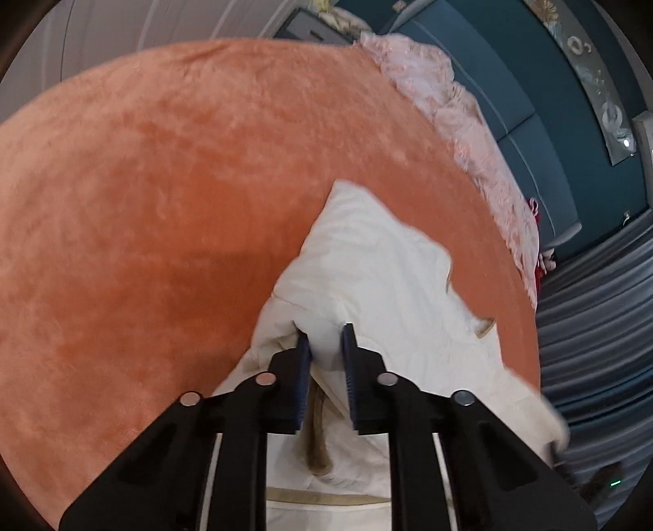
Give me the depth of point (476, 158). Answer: That's 899 millimetres.
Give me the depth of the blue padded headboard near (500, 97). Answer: That's 948 millimetres.
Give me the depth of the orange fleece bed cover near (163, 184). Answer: That's 149 millimetres.
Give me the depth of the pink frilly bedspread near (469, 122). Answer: That's 890 millimetres.
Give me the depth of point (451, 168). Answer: That's 760 millimetres.
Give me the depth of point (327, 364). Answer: That's 114 millimetres.
